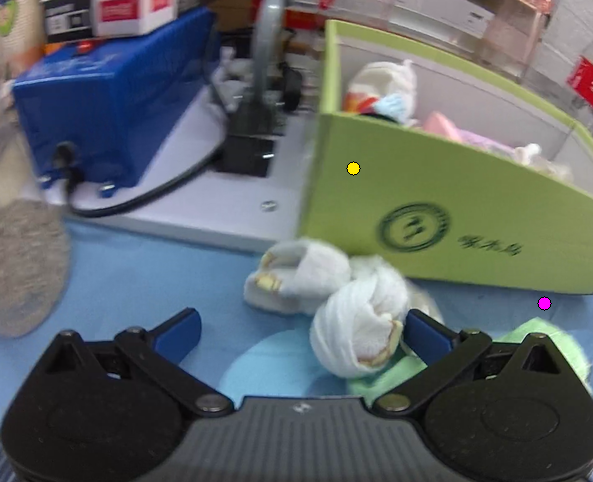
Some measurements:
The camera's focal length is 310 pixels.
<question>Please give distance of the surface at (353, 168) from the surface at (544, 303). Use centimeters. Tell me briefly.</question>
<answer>Somewhere around 20.4 centimetres.</answer>
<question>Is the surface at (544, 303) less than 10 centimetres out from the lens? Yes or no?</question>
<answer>no</answer>
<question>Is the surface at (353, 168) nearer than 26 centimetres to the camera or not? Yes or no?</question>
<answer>yes</answer>
